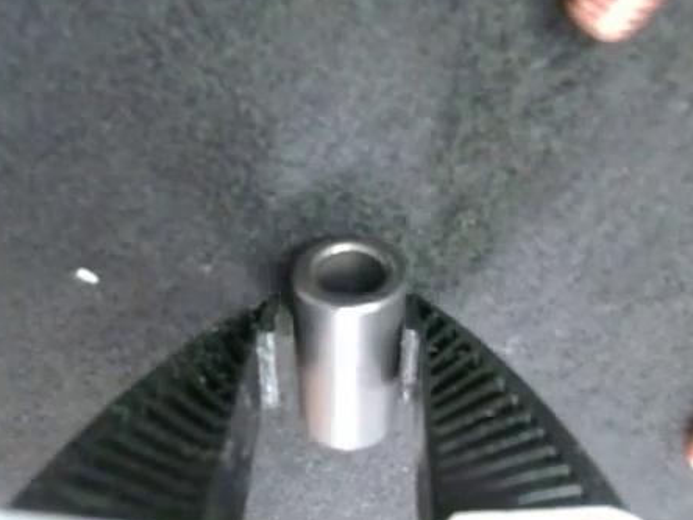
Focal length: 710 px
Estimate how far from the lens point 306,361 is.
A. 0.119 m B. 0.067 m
A
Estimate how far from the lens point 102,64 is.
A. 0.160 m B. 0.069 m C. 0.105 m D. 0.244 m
C
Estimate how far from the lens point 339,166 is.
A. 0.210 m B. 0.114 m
B
